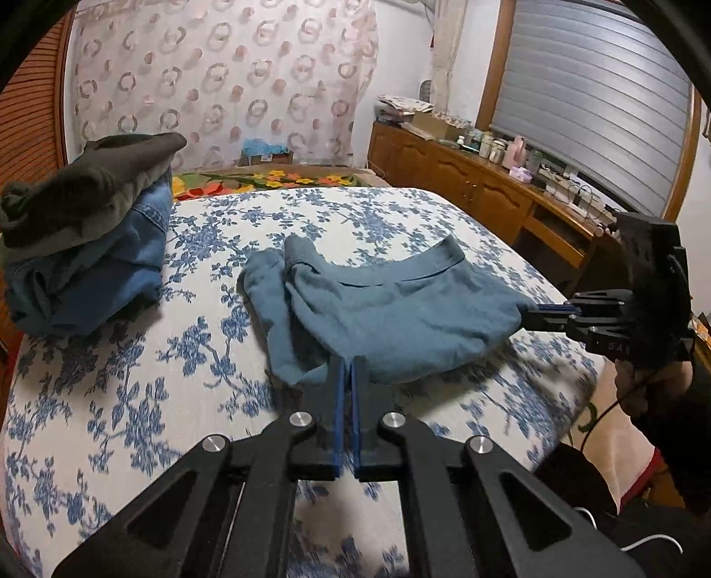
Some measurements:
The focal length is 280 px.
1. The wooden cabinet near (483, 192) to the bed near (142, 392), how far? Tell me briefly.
Approximately 63.5 inches.
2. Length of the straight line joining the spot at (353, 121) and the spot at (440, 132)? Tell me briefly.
It's about 29.3 inches.
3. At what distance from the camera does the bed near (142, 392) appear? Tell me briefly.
Close to 5.6 inches.
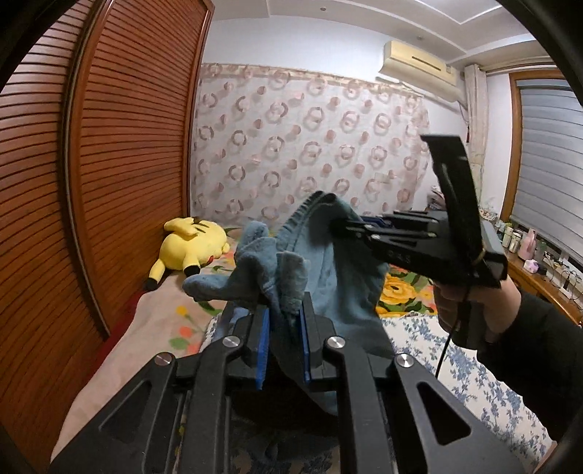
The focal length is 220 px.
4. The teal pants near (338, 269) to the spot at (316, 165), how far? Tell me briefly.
Approximately 73.2 inches.
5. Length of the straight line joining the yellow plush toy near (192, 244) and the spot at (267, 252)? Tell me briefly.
It's about 30.3 inches.
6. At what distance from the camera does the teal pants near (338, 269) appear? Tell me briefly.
Close to 7.1 inches.
